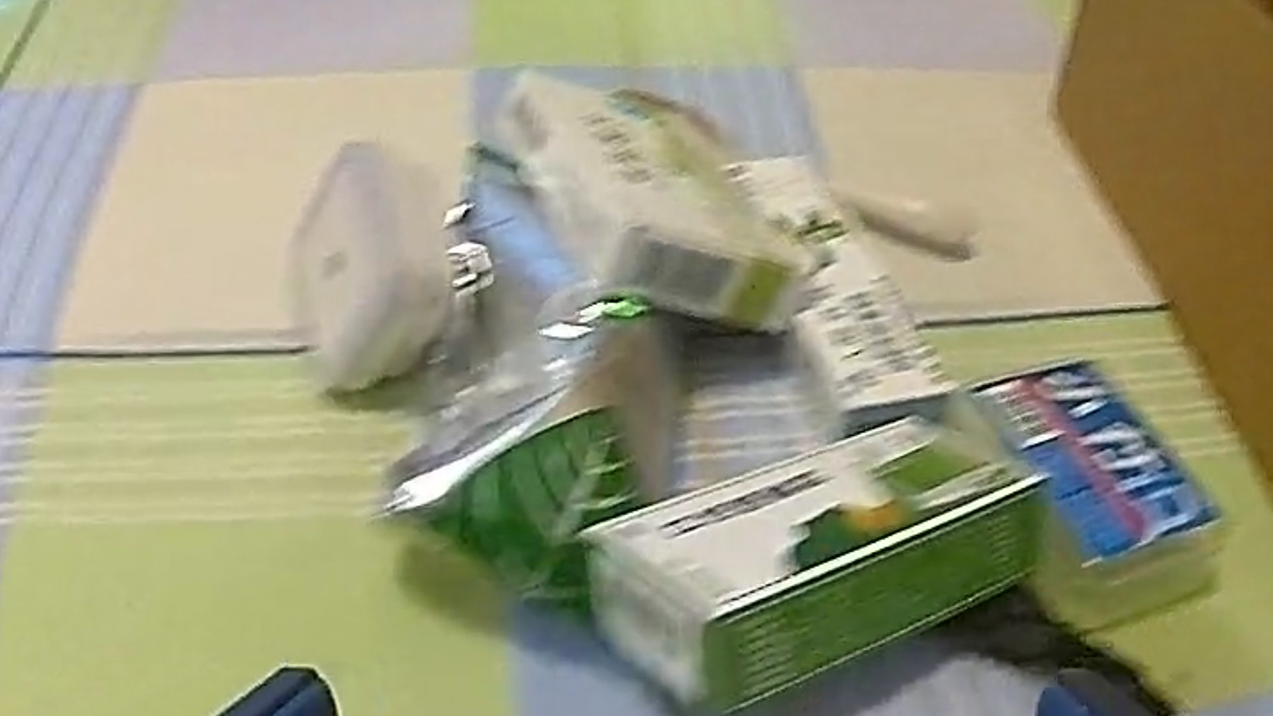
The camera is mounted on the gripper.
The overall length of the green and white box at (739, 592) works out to five inches.
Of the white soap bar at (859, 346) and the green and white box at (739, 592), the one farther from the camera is the white soap bar.
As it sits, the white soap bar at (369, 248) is two inches tall.
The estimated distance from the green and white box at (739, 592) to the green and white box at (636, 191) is six inches.
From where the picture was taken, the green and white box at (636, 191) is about sixteen inches away.
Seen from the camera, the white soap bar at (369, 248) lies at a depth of fifteen inches.
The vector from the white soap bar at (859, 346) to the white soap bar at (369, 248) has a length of six inches.
